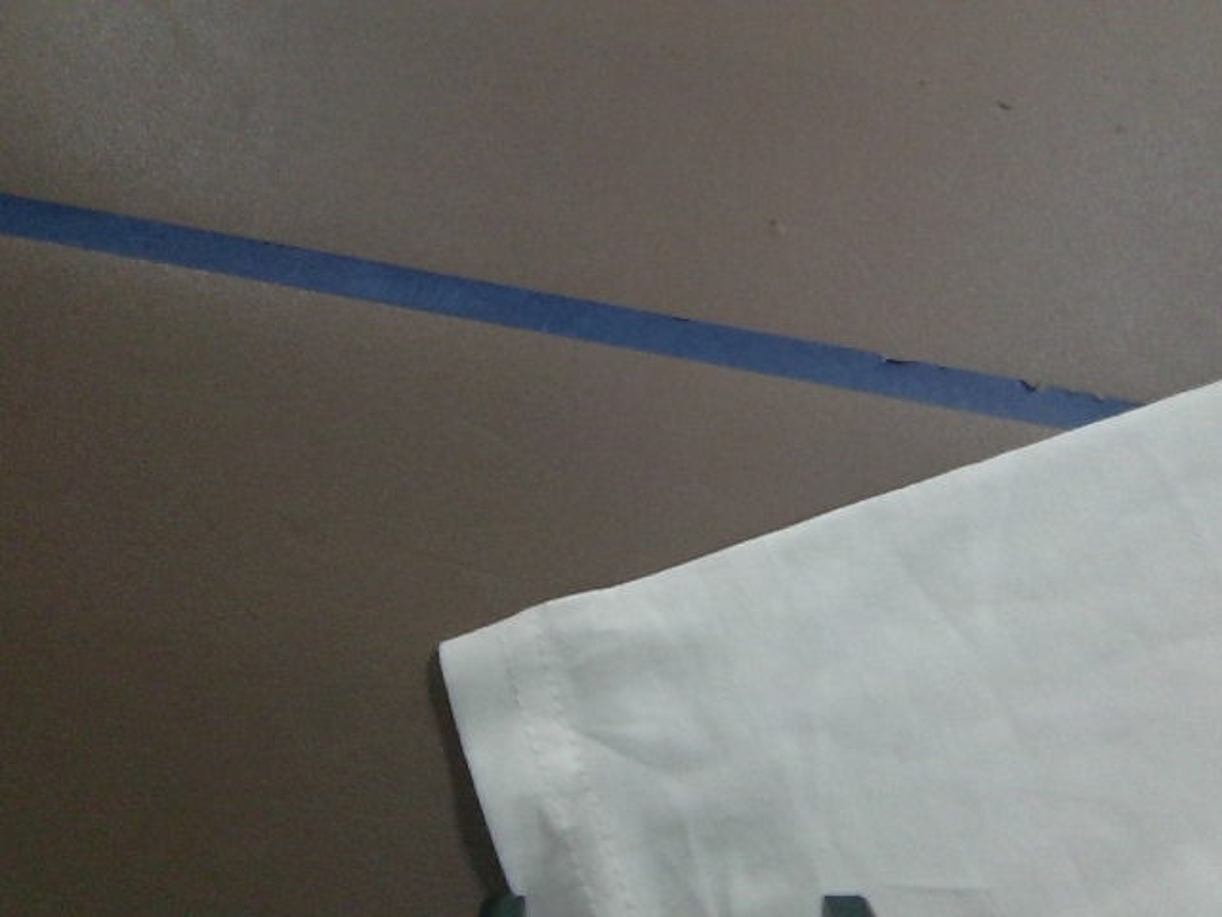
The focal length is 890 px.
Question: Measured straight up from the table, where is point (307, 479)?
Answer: Its height is 0.0 centimetres.

